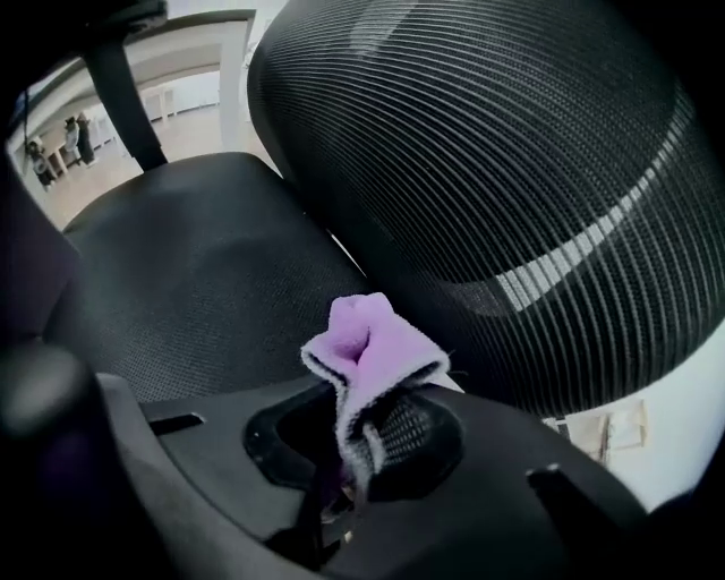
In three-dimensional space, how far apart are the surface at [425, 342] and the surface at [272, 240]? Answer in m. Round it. 0.17 m.
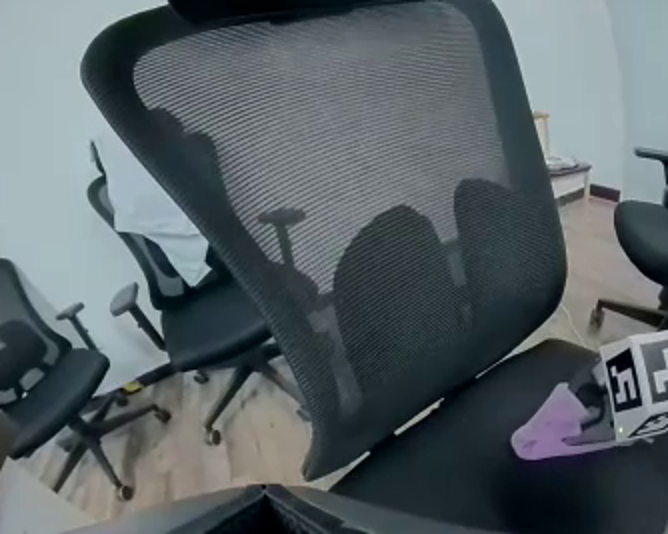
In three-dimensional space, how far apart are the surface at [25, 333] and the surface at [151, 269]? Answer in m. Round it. 0.69 m.
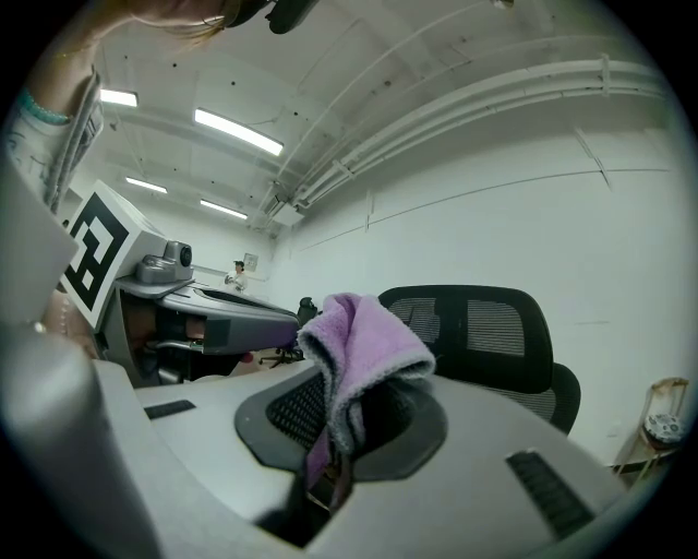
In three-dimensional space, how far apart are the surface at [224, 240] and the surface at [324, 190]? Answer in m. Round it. 3.80 m.
